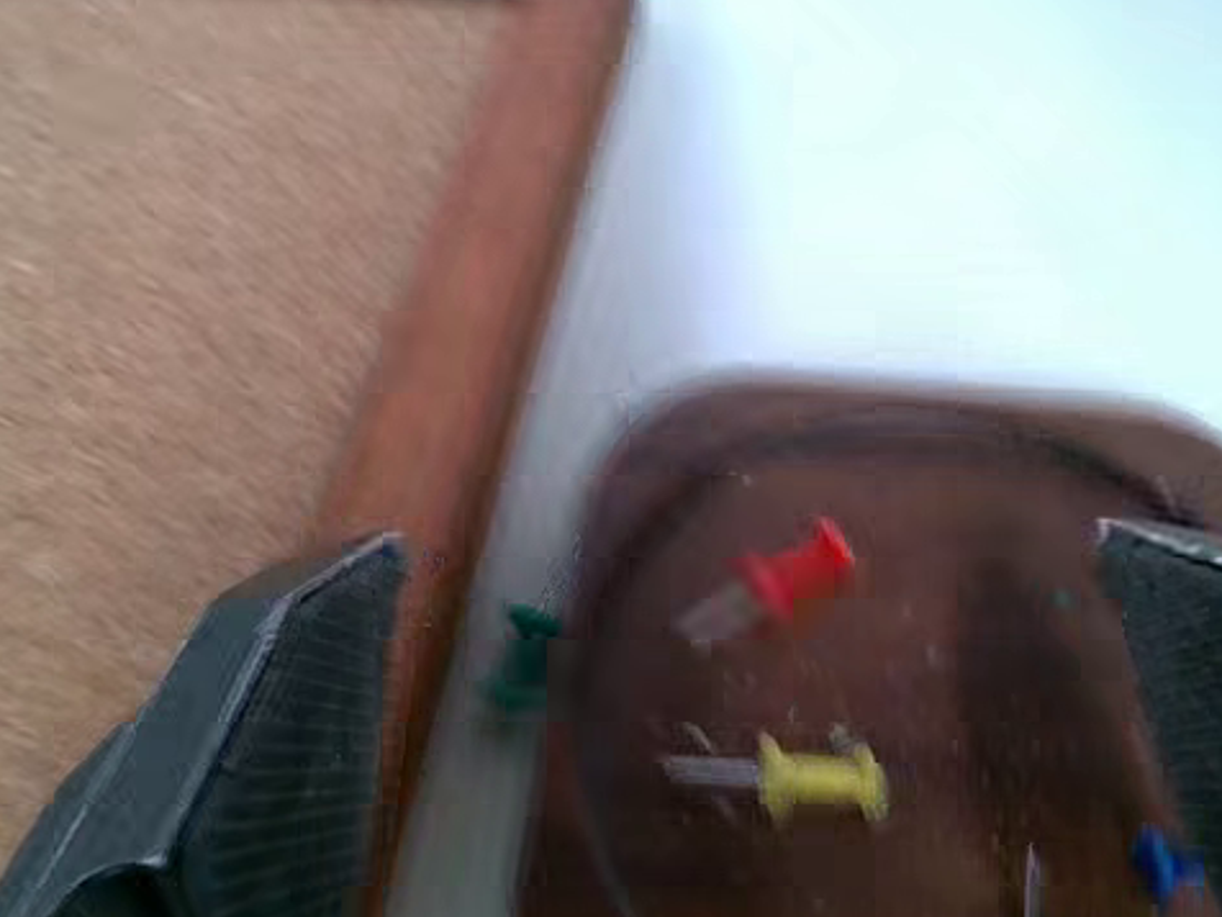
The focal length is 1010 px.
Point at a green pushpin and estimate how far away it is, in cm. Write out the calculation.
Position in the image: (517, 689)
Opposite edges: (511, 710), (537, 610)
Size in the image = sqrt((537 - 511)**2 + (710 - 610)**2) = 103 px
Real size ~ 1.2 cm
Depth = focal length * real size / size in the image = 1010 * 1.2 / 103 = 11.8 cm
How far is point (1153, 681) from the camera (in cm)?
9.4
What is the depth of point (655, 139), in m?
0.172
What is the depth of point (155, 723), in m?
0.064
